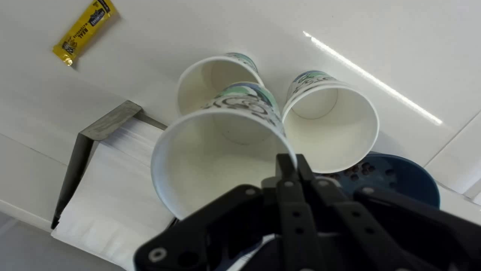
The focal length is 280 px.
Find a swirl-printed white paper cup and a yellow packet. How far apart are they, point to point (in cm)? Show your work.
Swirl-printed white paper cup: at (329, 115), depth ~ 34.9 cm
Yellow packet: at (77, 40), depth ~ 34.8 cm
Gap across the image ~ 33.2 cm
Depth gap = 34.9 - 34.8 = 0.1 cm
Straight-line distance = sqrt(gap across the image**2 + depth gap**2) = sqrt(33.2**2 + 0.1**2) = 33.2 cm
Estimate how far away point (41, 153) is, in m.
0.447
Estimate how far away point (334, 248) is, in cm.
9.0
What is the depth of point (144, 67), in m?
0.365
